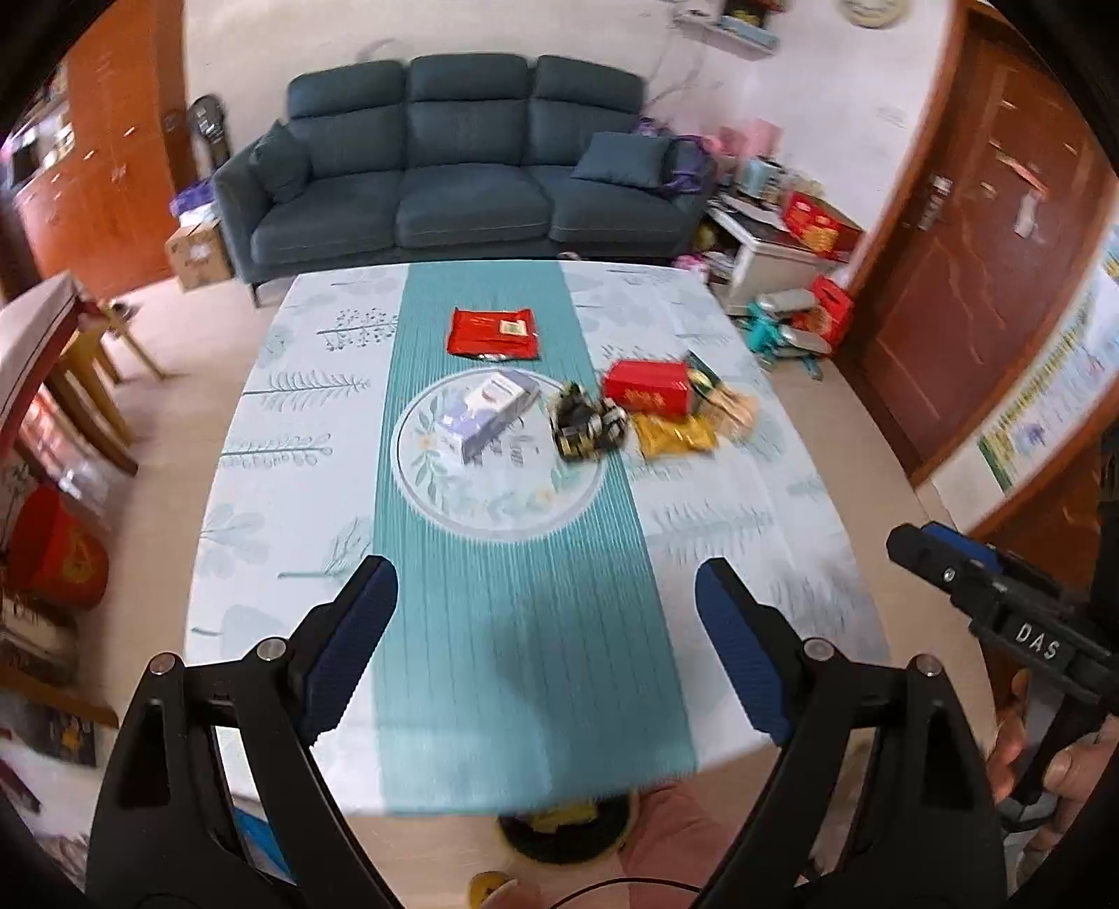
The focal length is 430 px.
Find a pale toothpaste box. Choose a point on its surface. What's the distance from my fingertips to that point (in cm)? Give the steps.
Where the fingertips would meet: at (549, 553), depth ≈ 13.1 cm
Pale toothpaste box: at (475, 414), depth ≈ 37.7 cm
Forward = object depth − fingertip depth = 37.7 − 13.1 = 24.6 cm
Right of the fingertips ≈ -6.5 cm
Down from the fingertips ≈ -5.8 cm
Distance = √(forward² + right² + down²) = √(24.6² + (-6.5)² + (-5.8)²) = 26.1 cm
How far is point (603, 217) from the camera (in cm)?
153.8
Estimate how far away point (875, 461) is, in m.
1.451
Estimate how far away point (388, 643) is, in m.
0.280
